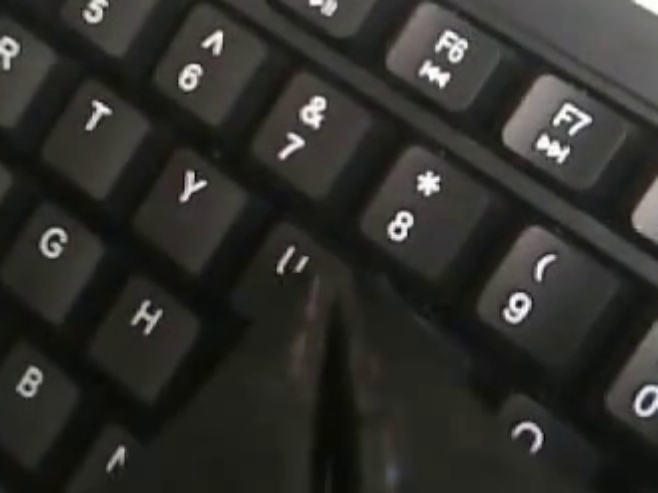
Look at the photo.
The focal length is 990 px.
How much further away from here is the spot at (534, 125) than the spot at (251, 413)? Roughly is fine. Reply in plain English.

5 cm farther.

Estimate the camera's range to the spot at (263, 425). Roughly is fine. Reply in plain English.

Approximately 8 cm.

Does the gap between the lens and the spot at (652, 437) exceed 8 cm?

yes

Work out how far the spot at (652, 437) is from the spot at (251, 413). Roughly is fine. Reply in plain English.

My estimate is 6 cm.

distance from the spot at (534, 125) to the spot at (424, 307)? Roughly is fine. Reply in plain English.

About 3 cm.

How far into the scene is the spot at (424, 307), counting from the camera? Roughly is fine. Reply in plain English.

It's about 14 cm away.

